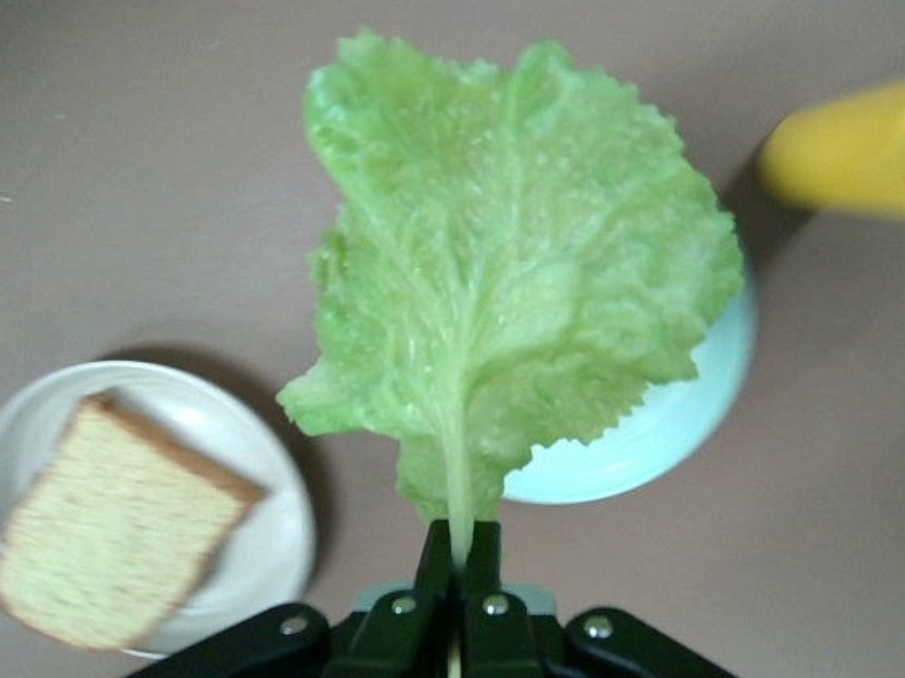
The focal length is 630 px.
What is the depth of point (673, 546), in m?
0.386
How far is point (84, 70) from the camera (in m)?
0.331
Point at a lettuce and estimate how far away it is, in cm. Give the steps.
Position in the image: (506, 282)
Edge pixels: (331, 432), (619, 83)
Size in pixels = sqrt((619 - 331)^2 + (432 - 83)^2) = 452 px
Actual size: about 12.4 cm
Depth = focal length * actual size / size in pixels = 630 * 12.4 / 452 = 17.3 cm
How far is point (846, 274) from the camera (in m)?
0.338
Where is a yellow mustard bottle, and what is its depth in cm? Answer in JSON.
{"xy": [900, 155], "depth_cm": 19.3}
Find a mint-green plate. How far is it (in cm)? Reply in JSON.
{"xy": [667, 429], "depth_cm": 34.7}
